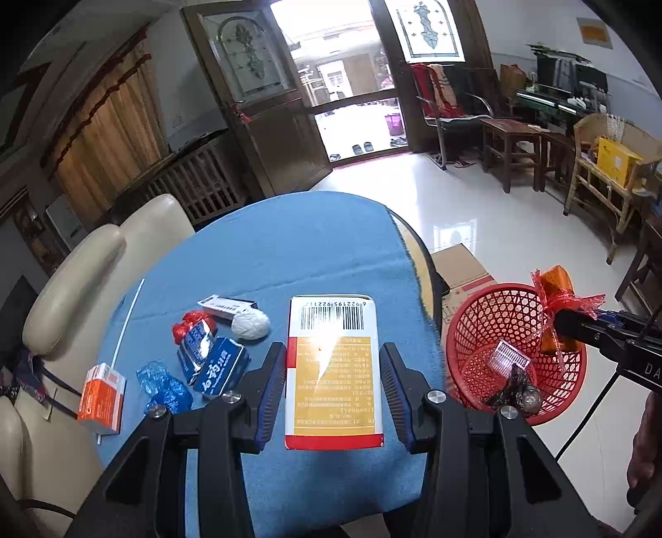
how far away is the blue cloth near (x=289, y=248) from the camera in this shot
52.7 cm
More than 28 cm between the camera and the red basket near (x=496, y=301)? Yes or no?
Yes
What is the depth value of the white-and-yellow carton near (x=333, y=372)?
11.0 cm
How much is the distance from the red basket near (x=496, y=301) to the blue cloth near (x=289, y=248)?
41.8 cm
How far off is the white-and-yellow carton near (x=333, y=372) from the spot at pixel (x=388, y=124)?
320.8 cm
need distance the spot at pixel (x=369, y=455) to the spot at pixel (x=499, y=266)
121.0 cm
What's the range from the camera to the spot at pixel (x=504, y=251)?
112.3 cm
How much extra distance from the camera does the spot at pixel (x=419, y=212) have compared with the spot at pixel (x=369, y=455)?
137.9 cm
